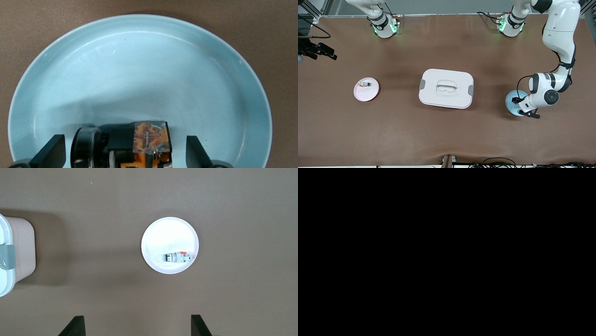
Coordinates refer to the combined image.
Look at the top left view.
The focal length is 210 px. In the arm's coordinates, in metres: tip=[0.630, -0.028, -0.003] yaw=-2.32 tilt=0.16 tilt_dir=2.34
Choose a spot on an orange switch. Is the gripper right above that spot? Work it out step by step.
Orange switch: pixel (136, 155)
Going straight down, the gripper lands at: (125, 146)
Error right in the picture ≈ 0.010 m
Error up in the picture ≈ 0.015 m, ignoring height (the point only appears below the landing spot because of the viewpoint)
Picture right, in the arm's axes = (cos(yaw), sin(yaw)) = (cos(-2.32), sin(-2.32)) = (-0.681, -0.732)
Picture up, in the arm's axes = (-sin(yaw), cos(yaw)) = (0.732, -0.681)
Move = error right · picture right + error up · picture up = 0.010 · (-0.681, -0.732) + 0.015 · (0.732, -0.681) = (0.004, -0.018) m
New position = tip + move = (0.630, -0.028) + (0.004, -0.018) = (0.634, -0.046) m
Length of the move = √(0.004² + (-0.018)²) = 0.018 m
Lined up (within 0.02 m)? 0.018 < 0.02, so yes
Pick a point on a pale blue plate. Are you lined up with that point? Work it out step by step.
Pale blue plate: pixel (142, 61)
Going straight down, the gripper lands at: (125, 146)
Error right in the picture ≈ 0.015 m
Error up in the picture ≈ 0.071 m
Picture right, in the arm's axes = (cos(yaw), sin(yaw)) = (cos(-2.32), sin(-2.32)) = (-0.681, -0.732)
Picture up, in the arm's axes = (-sin(yaw), cos(yaw)) = (0.732, -0.681)
Move = error right · picture right + error up · picture up = 0.015 · (-0.681, -0.732) + 0.071 · (0.732, -0.681) = (0.042, -0.059) m
New position = tip + move = (0.630, -0.028) + (0.042, -0.059) = (0.672, -0.087) m
Length of the move = √(0.042² + (-0.059)²) = 0.072 m
Lined up (within 0.02 m)? 0.072 ≥ 0.02, so no
